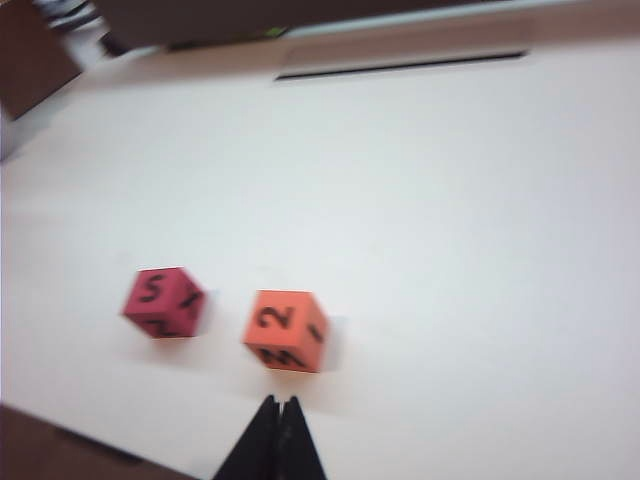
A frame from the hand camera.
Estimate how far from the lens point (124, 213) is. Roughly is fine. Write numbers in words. sixty-three centimetres
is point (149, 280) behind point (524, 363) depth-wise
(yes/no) yes
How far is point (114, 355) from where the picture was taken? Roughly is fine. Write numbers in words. forty-seven centimetres
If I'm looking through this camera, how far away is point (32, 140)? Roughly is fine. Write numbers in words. eighty-eight centimetres
